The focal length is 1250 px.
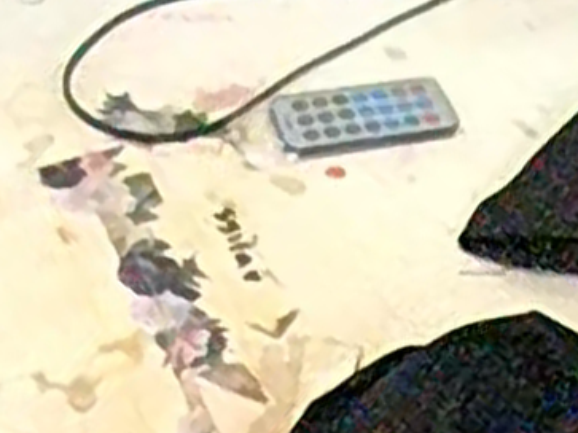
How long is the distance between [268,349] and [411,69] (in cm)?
19.3

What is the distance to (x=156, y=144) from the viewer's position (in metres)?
0.586

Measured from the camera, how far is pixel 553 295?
1.697 ft

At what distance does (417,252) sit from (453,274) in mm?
18

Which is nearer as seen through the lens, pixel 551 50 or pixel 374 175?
pixel 374 175

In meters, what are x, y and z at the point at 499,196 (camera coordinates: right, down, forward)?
(0.093, -0.009, 0.551)

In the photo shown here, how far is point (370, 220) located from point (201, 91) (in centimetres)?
11.3

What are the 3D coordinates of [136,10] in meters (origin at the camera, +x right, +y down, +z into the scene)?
(-0.076, -0.103, 0.640)

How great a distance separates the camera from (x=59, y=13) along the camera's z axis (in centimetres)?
64.1

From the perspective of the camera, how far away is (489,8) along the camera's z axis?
2.157 ft

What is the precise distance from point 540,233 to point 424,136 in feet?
0.271

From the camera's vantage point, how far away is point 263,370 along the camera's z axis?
491 mm

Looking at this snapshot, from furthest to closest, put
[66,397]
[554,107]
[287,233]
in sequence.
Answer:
1. [554,107]
2. [287,233]
3. [66,397]

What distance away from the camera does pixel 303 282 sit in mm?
527

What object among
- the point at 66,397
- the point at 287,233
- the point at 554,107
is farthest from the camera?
the point at 554,107

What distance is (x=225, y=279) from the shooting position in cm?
52.9

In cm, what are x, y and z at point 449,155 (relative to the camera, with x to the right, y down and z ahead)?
(7.4, -2.8, 57.6)

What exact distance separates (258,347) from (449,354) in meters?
0.086

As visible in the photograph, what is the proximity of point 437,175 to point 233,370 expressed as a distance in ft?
0.460

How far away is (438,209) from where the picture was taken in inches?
21.60

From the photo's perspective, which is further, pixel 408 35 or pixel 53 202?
pixel 408 35

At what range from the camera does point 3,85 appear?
0.602m

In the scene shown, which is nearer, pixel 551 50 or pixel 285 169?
pixel 285 169
